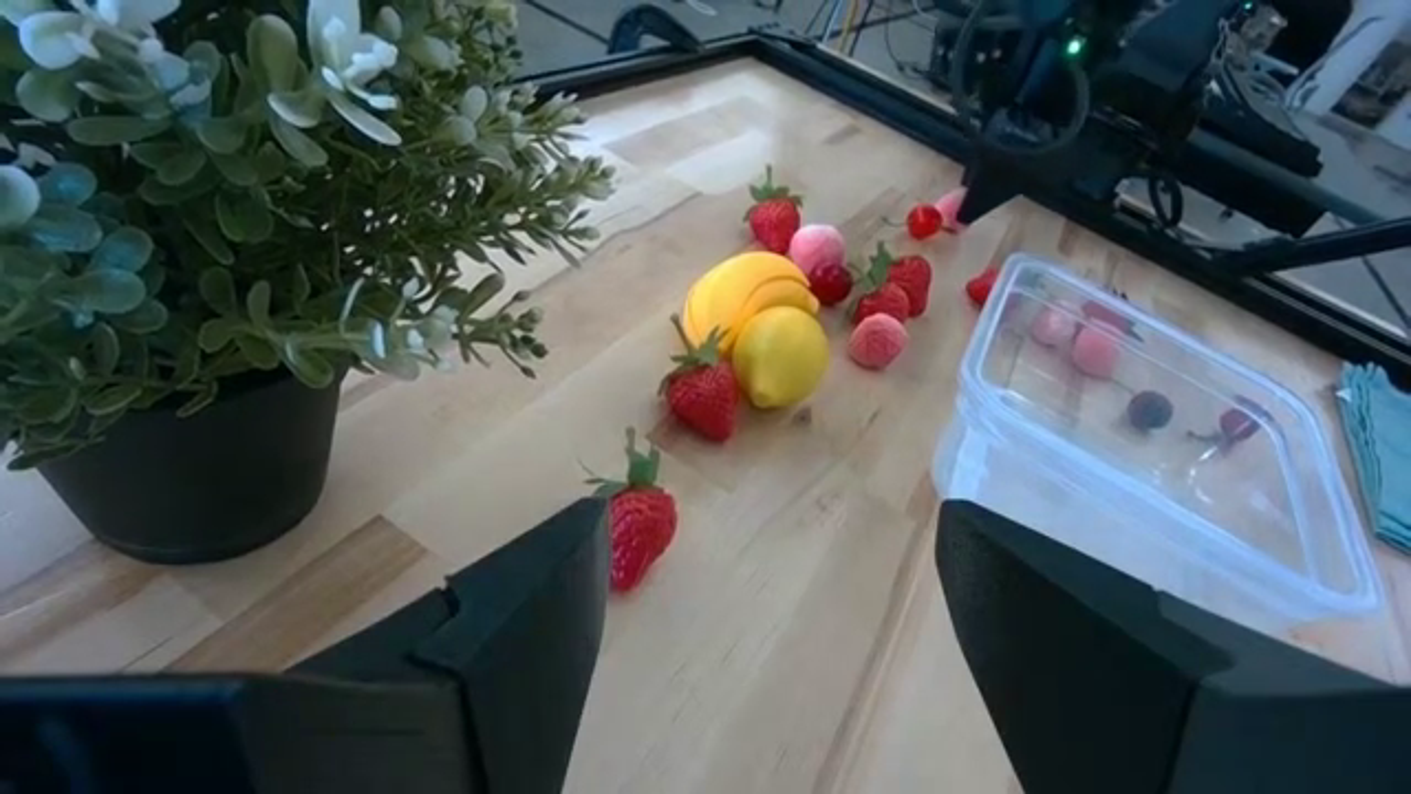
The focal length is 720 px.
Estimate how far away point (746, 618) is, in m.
0.228
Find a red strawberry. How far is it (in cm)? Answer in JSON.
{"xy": [830, 279], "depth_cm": 41.2}
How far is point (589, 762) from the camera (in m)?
0.190
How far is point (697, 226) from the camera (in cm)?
38.8
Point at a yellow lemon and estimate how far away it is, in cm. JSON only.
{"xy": [781, 345], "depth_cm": 31.5}
